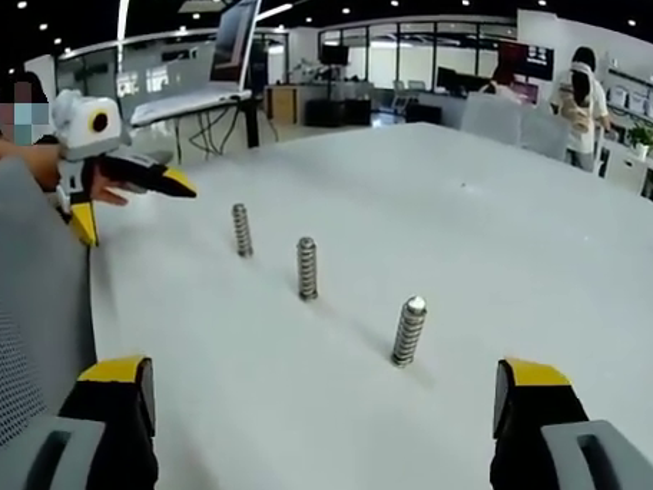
### I'm checking: pixel (547,234) further than 80 centimetres from the camera? (yes/no)
No.

### Depth-wise, which is further back, pixel (381,16) or pixel (287,370)? Answer in a sentence.
Pixel (381,16) sits farther back.

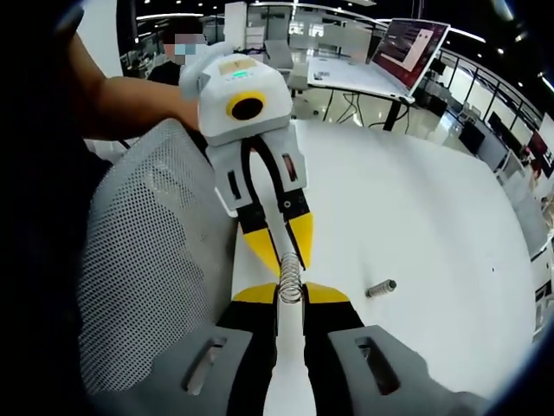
### I'm checking: pixel (296,229) further than 7 centimetres from the camera? (yes/no)
Yes.

### Depth-wise, which is further back, pixel (233,260) or pixel (234,146)? Answer in a sentence.
Pixel (233,260) sits farther back.

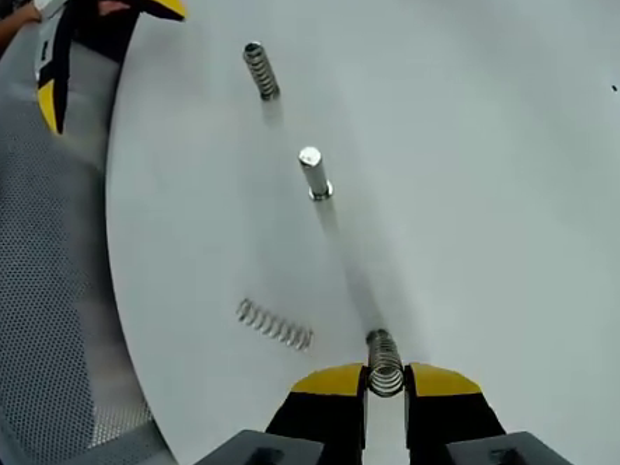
### I'm checking: pixel (612,268) further than 8.4 centimetres from the camera? (yes/no)
Yes.

### Depth-wise, which is further back, pixel (454,210) or pixel (241,140)? Answer in a sentence.
Pixel (241,140) sits farther back.

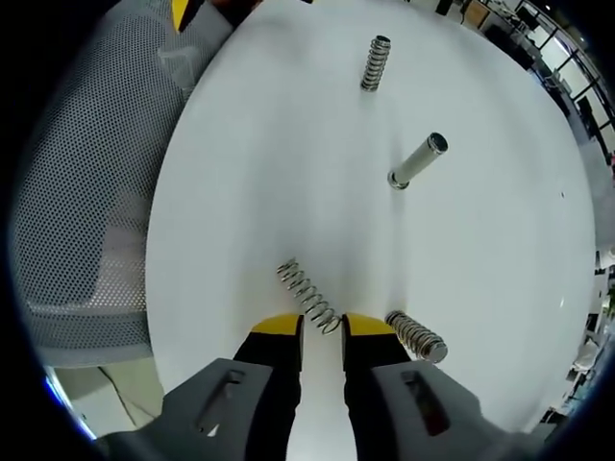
### I'm checking: pixel (313,318) further than 20 centimetres from the camera? (yes/no)
No.

